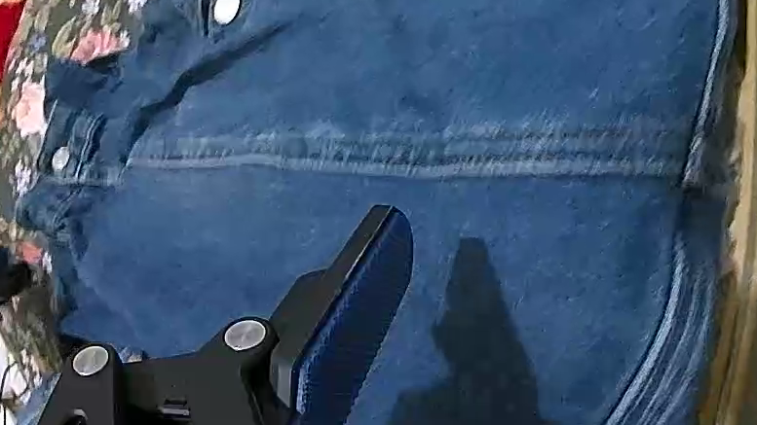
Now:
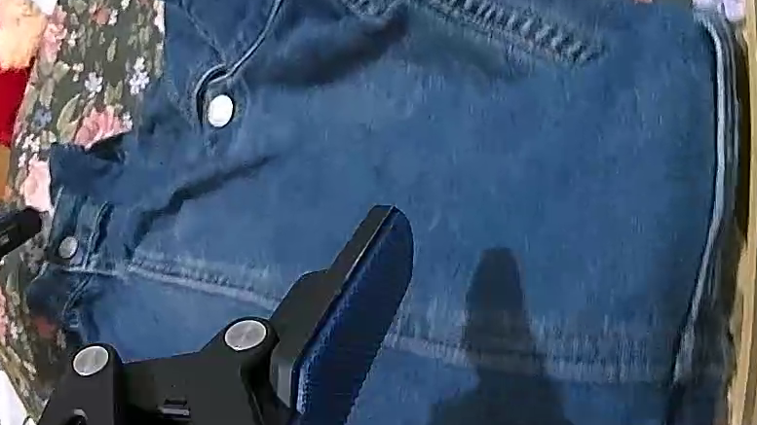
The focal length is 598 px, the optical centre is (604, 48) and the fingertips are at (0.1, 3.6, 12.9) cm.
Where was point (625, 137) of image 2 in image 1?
out of view
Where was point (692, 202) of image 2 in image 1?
[698, 18]
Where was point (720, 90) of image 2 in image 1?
out of view
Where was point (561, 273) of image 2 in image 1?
[576, 82]
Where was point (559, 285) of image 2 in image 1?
[575, 91]
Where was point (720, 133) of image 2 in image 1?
out of view
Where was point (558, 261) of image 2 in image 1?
[573, 72]
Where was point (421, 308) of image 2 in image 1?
[437, 131]
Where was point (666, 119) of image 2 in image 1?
out of view
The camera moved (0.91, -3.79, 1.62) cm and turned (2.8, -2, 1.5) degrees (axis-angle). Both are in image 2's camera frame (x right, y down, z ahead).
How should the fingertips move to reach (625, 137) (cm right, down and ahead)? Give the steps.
Match in image 1: out of view, so can't triangulate
Depth by eye ≈ 16.5 cm
Right of the camera = (x - centre x) × depth / focal length = (625 - 604) × 16.5 / 598 = 0.6 cm
Down from the camera = (y - centre y) × depth / focal length = (137 - 48) × 16.5 / 598 = 2.5 cm
Offset = (right, down, depth) - fingertips = (0.6, 2.5, 16.5) - (0.1, 3.6, 12.9) = (0.5, -1.1, 3.6) cm
Would the fingertips close on that exact spot? no
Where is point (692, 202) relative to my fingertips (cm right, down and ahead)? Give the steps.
Match in image 1: (698, 18)
Lens distortion: small
With the camera's turn undone = (698, 18) rotated by (-2.8, 2, -1.5) degrees = (719, 44)
Parallax in y = 44 - 202 = -158 px
Pixels from centre = 44 - 48 = -4 px
Depth = (focal length × move down - pixels from centre × move ahead) / parallax = (598 × (-3.79) - (-4) × 1.62) / (-158) = (-2266.42 - (-6.48)) / (-158) = -2259.94 / (-158) = 14.3 cm
Right of the camera ≈ 2.2 cm
Down from the camera ≈ 3.8 cm
Offset = (right, down, depth) - fingertips = (2.2, 3.8, 14.3) - (0.1, 3.6, 12.9) = (2.1, 0.2, 1.4) cm
Would the fingertips close on that exact spot? maybe
